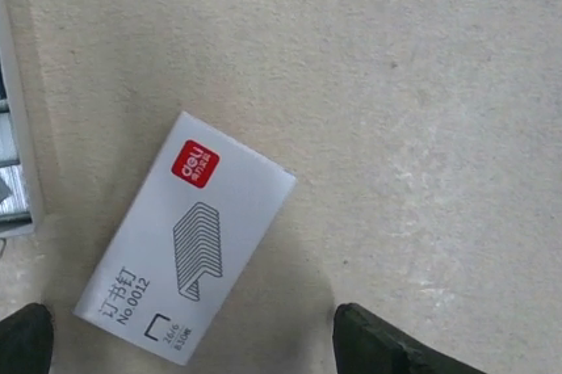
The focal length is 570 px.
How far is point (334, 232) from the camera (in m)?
0.149
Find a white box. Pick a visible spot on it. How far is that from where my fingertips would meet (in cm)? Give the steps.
Where the fingertips would meet: pixel (192, 314), depth ≈ 15.0 cm
White box: pixel (209, 201), depth ≈ 12.8 cm
Forward = object depth − fingertip depth = 12.8 − 15.0 = -2.2 cm
Right of the fingertips ≈ 0.4 cm
Down from the fingertips ≈ -2.7 cm
Straight-line distance = √(forward² + right² + down²) = √((-2.2)² + 0.4² + (-2.7)²) = 3.5 cm
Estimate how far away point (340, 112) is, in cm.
14.0
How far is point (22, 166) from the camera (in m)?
0.132
